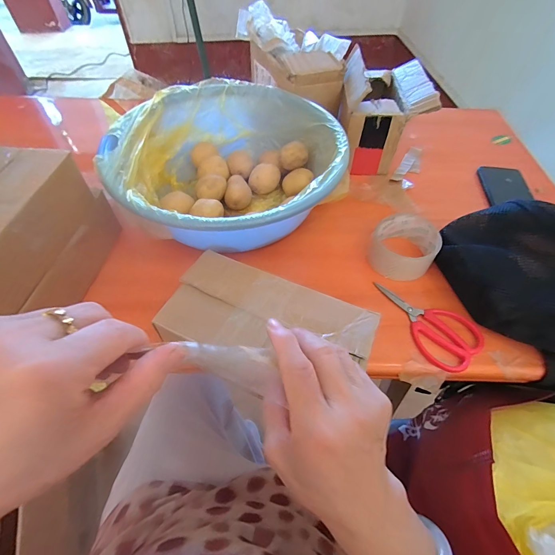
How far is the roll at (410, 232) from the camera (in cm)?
45.4
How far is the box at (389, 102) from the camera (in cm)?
57.0
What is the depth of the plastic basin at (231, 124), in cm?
48.5
